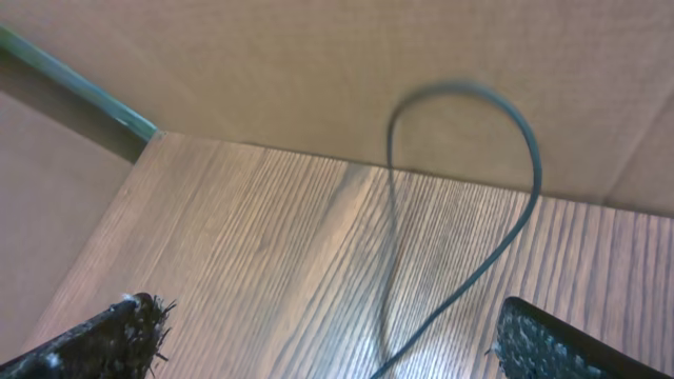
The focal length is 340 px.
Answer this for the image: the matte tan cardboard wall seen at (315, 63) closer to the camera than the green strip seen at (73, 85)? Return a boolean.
True

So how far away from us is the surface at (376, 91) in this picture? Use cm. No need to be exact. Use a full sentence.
Relative to the camera, the surface at (376, 91) sits at a depth of 22 cm.

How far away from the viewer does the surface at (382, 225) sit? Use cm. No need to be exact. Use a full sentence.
Looking through the camera, the surface at (382, 225) is about 32 cm away.

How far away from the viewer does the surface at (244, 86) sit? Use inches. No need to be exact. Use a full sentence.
The surface at (244, 86) lies at roughly 11 in from the camera.

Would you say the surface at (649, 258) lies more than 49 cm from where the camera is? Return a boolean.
False

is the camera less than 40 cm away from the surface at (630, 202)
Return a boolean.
True

